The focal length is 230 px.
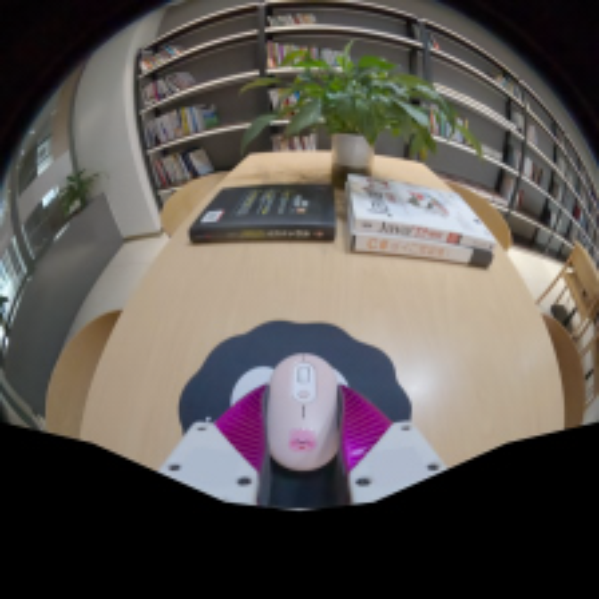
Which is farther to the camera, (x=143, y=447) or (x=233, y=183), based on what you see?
(x=233, y=183)

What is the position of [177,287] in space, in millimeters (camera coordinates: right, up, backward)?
(-175, 16, -303)

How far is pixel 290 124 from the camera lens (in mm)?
332

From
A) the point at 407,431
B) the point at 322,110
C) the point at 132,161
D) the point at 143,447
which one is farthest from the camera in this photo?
the point at 132,161

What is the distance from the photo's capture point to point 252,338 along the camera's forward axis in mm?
242

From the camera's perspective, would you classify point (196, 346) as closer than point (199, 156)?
Yes

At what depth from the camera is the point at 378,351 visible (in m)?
0.226

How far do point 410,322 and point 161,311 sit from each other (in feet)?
1.033

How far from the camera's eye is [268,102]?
4.196 ft

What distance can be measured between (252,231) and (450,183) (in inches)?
32.03

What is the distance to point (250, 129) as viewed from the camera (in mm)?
388

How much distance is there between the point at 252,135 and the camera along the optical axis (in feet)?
1.257

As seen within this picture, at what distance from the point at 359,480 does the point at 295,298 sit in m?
0.230

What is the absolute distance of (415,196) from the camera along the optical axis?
36.8cm

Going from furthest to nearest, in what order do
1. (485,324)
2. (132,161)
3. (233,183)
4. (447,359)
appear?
1. (132,161)
2. (233,183)
3. (485,324)
4. (447,359)

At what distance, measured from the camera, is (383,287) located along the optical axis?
288 millimetres

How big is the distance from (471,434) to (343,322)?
197 mm

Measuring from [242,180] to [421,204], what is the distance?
0.462m

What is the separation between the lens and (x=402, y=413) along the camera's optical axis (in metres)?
0.182

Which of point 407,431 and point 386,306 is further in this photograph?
point 386,306

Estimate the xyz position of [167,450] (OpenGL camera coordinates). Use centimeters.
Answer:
(-12.8, -14.6, -16.0)

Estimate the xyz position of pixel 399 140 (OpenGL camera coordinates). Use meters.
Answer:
(0.814, 1.294, -1.447)

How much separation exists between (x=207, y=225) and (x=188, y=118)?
171.9 cm
